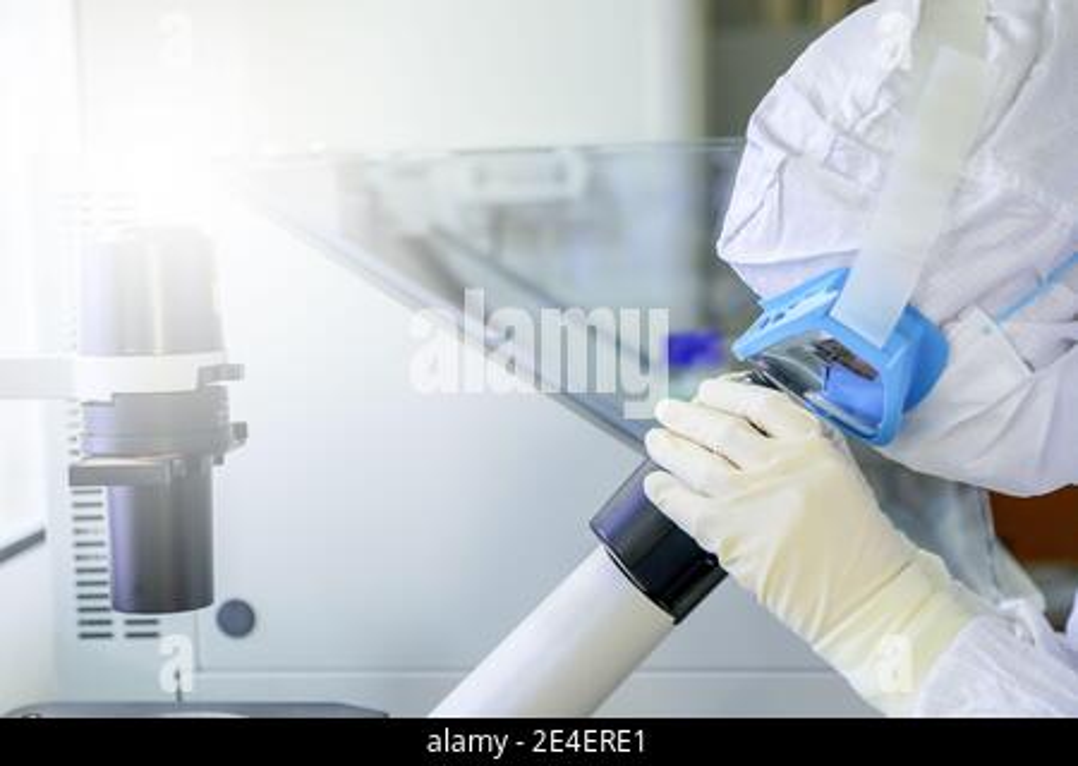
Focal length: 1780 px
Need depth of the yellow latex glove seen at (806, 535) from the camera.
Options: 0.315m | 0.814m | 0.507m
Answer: 0.814m
